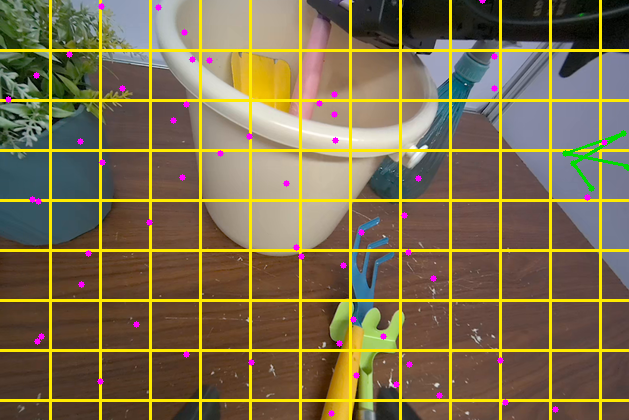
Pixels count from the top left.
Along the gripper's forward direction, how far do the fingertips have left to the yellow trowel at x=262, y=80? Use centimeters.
27.1cm
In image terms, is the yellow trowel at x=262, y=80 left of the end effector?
yes
